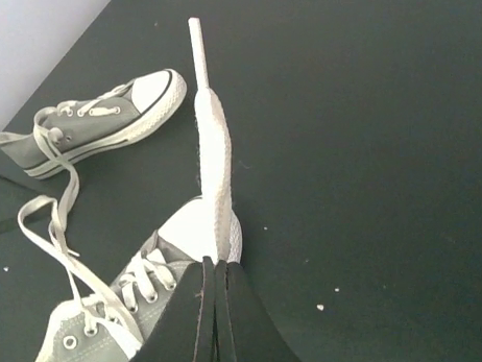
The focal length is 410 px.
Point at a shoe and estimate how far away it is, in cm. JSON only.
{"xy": [76, 129], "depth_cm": 49.1}
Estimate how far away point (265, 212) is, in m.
0.36
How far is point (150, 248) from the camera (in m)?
0.35
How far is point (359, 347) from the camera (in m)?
0.27
